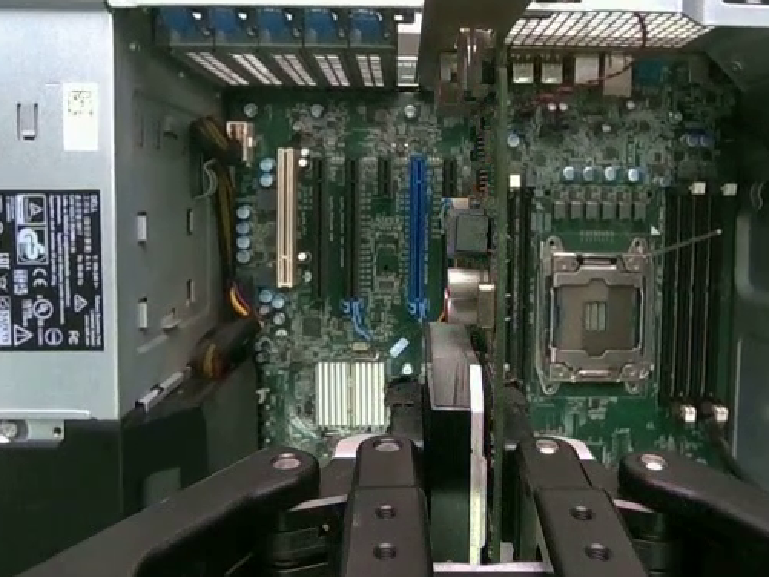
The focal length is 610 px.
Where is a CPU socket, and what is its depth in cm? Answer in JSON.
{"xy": [593, 295], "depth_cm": 38.5}
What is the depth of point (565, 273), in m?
0.38
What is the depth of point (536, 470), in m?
0.10
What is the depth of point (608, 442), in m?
0.39
